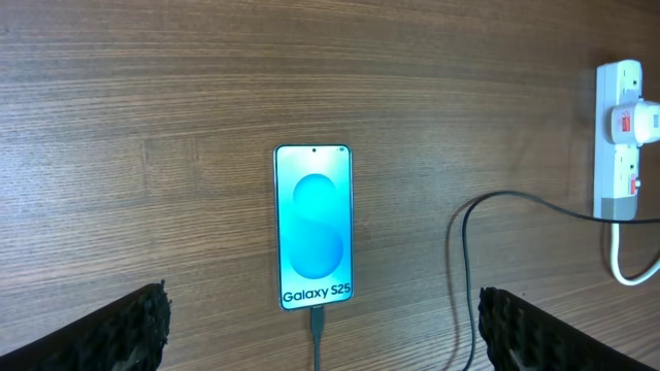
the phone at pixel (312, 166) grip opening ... 0.07 m
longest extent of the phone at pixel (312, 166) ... 0.14 m
